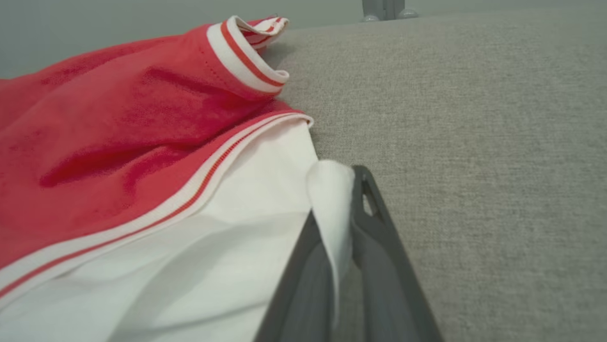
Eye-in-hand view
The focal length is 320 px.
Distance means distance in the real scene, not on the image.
Distance from pixel [601, 294] to pixel [490, 216]?
3.9 cm
From where this photo was taken, how far away is pixel [457, 104]?
15.4 cm
Is pixel [535, 176] or is pixel [362, 7] the farther one from the camera?
Pixel [362, 7]
Please determine whether pixel [601, 294] is closer to the camera than pixel [490, 216]. Yes or no?
Yes
Compare the depth of pixel [416, 129] and pixel [158, 8]; which is closer to the camera?
Pixel [416, 129]
